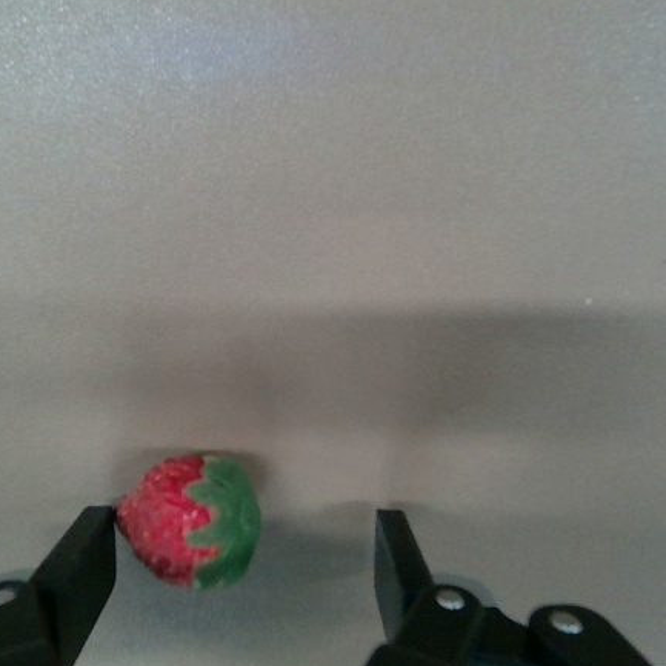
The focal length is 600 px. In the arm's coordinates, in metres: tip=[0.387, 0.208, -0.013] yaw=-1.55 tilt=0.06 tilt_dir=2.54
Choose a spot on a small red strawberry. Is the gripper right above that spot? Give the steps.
Small red strawberry: at (189, 516)
Where the gripper would land: (249, 534)
Gap right in the image ≈ -0.011 m
Gap up in the image ≈ 0.020 m
Image right, in the arm's axes = (cos(yaw), sin(yaw)) = (cos(-1.55), sin(-1.55)) = (0.021, -1.000)
Image up, in the arm's axes = (-sin(yaw), cos(yaw)) = (1.000, 0.021)
Move = gap right · image right + gap up · image up = -0.011 · (0.021, -1.000) + 0.020 · (1.000, 0.021) = (0.020, 0.011) m
New position = tip + move = (0.387, 0.208) + (0.020, 0.011) = (0.407, 0.219) m
Length of the move = √(0.020² + 0.011²) = 0.023 m
Lined up (within 0.02 m)? 0.023 ≥ 0.02, so no
